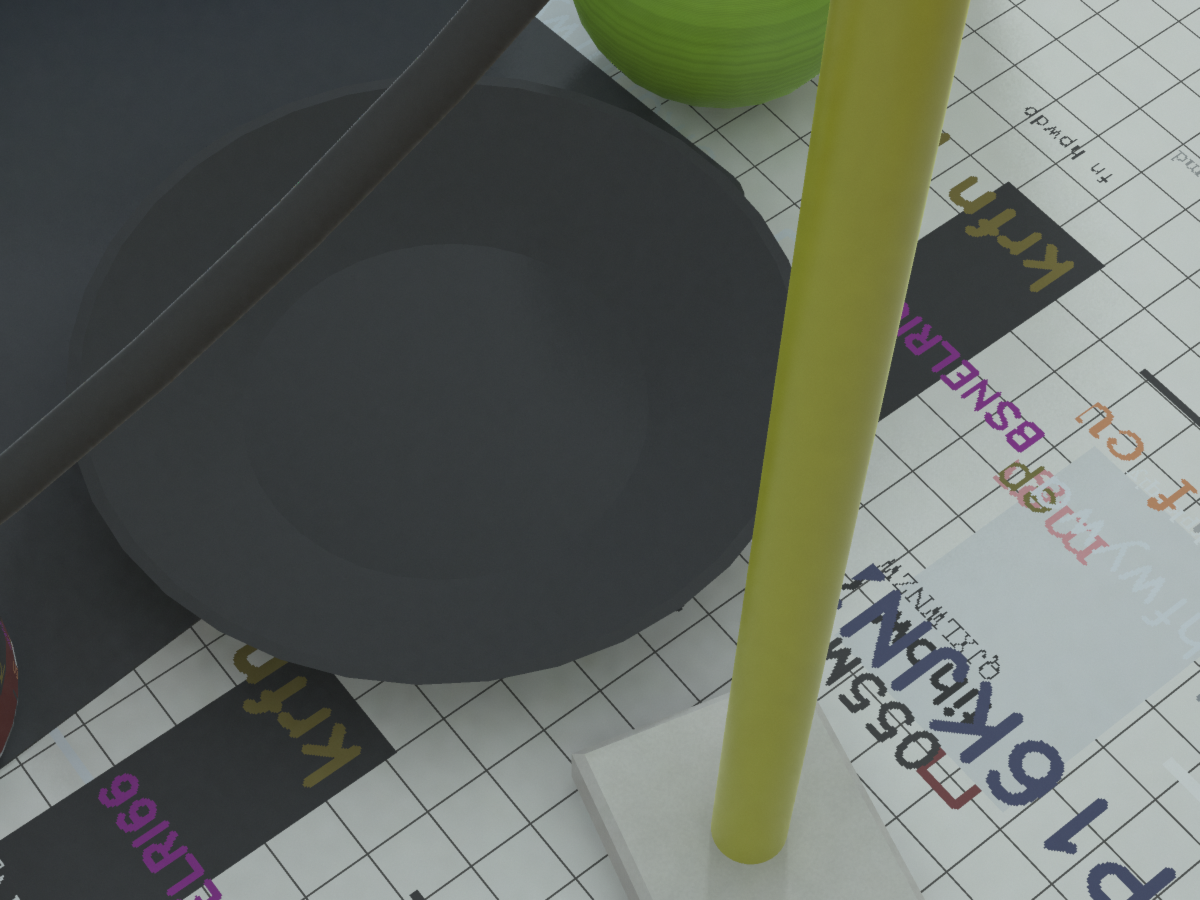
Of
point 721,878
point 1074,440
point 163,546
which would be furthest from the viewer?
point 1074,440

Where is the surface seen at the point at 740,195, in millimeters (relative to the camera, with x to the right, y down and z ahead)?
(33, -60, 522)

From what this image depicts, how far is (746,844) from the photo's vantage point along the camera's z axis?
1.422 ft

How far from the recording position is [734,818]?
426mm

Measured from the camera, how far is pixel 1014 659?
485 millimetres

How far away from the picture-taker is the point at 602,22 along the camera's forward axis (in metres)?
0.537

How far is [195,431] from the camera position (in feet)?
1.648

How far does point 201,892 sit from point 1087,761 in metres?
0.189

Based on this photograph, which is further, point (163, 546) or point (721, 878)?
point (163, 546)

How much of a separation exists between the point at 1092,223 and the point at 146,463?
24.0 cm

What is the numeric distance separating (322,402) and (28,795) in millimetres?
112

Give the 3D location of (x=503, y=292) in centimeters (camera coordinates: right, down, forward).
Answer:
(-2.3, -3.8, 53.2)

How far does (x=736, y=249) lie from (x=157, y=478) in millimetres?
144

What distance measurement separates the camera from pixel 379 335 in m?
0.524

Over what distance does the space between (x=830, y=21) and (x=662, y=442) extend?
0.852ft

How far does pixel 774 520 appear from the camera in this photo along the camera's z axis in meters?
0.335

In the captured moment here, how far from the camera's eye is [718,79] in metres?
0.533

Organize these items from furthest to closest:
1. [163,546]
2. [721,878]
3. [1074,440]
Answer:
1. [1074,440]
2. [163,546]
3. [721,878]

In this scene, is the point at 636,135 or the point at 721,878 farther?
the point at 636,135

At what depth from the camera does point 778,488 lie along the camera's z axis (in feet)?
1.075

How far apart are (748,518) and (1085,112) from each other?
170 mm

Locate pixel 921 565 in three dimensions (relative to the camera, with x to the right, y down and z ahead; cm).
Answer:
(7.3, 2.6, 49.7)

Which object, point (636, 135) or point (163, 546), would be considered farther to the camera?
point (636, 135)
